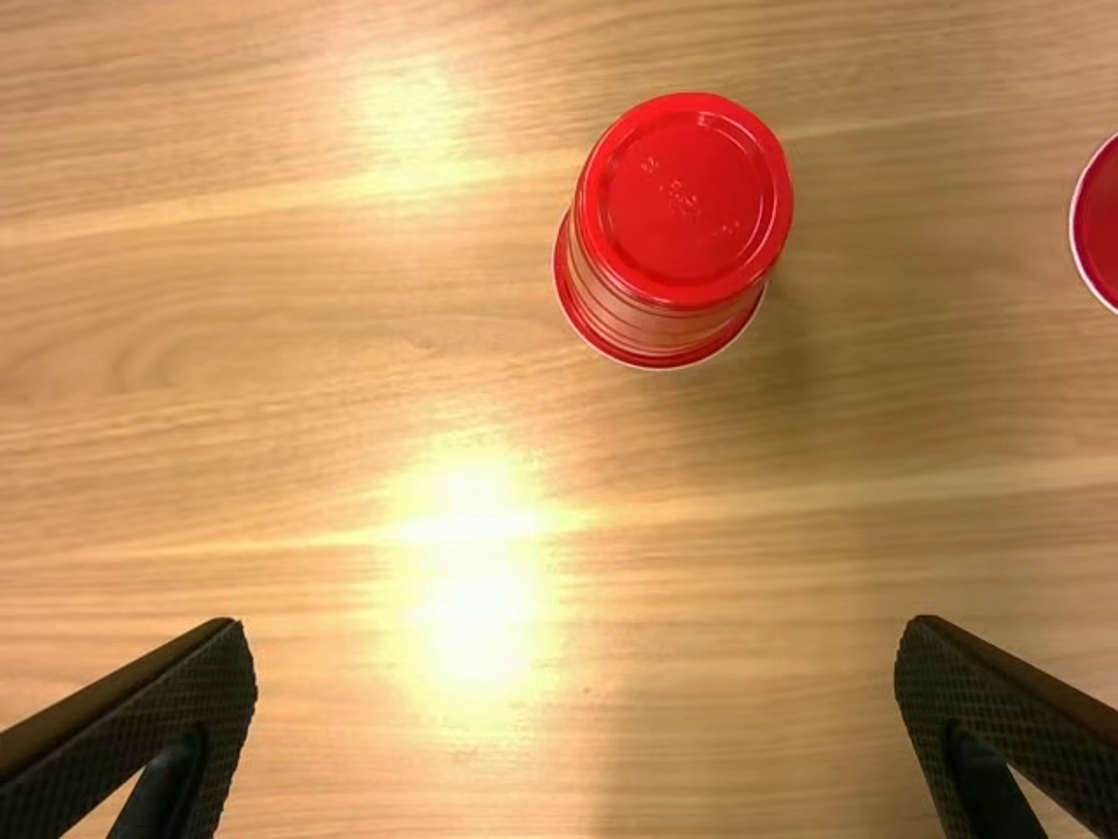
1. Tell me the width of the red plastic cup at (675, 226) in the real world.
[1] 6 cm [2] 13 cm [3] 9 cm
[1] 6 cm
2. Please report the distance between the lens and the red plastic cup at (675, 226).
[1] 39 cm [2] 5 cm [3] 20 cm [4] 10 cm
[3] 20 cm
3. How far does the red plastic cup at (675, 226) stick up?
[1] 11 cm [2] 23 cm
[1] 11 cm
